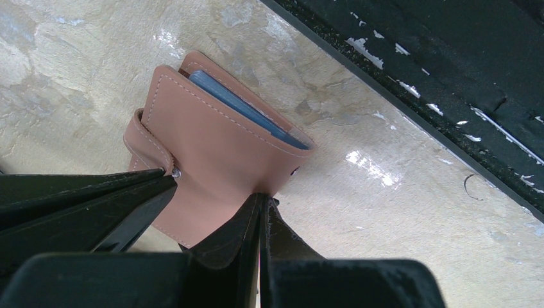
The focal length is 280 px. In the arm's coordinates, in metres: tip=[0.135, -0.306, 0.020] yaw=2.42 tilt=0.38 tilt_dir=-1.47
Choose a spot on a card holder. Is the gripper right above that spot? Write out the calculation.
Card holder: at (189, 136)
Going straight down, the gripper lands at: (268, 186)
Error right in the image ≈ -0.035 m
Error up in the image ≈ 0.036 m
Image right, in the arm's axes = (cos(yaw), sin(yaw)) = (cos(2.42), sin(2.42)) = (-0.751, 0.661)
Image up, in the arm's axes = (-sin(yaw), cos(yaw)) = (-0.661, -0.751)
Move = error right × image right + error up × image up = -0.035 × (-0.751, 0.661) + 0.036 × (-0.661, -0.751) = (0.002, -0.050) m
New position = tip + move = (0.135, -0.306) + (0.002, -0.050) = (0.137, -0.356) m
Length of the move = √(0.002² + (-0.050)²) = 0.050 m
Lined up (within 0.02 m)? 0.050 ≥ 0.02, so no
